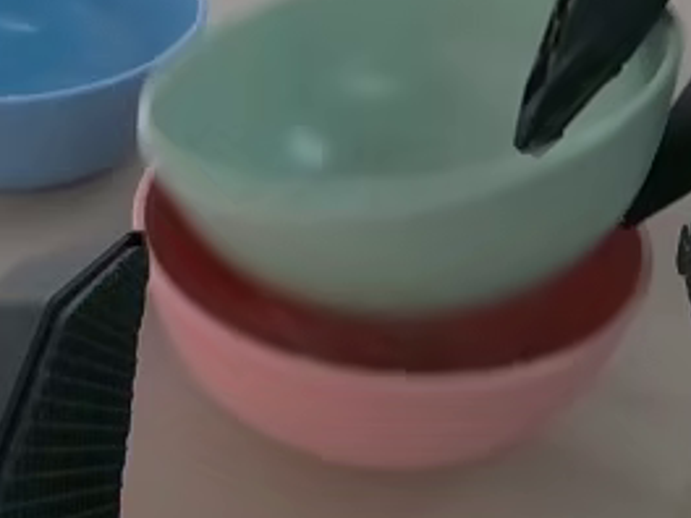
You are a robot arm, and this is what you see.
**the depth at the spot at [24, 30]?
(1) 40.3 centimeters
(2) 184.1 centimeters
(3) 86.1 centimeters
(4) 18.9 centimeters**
1

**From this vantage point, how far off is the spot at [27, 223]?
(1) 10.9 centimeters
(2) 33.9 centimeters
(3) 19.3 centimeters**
2

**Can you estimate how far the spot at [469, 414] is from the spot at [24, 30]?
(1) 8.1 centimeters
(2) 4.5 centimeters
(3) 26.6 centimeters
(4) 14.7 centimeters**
3

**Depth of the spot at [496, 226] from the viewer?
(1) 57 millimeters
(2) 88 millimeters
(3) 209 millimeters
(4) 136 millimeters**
3

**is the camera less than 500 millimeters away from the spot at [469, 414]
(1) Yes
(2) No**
1

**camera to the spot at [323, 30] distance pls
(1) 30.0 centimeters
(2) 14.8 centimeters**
1

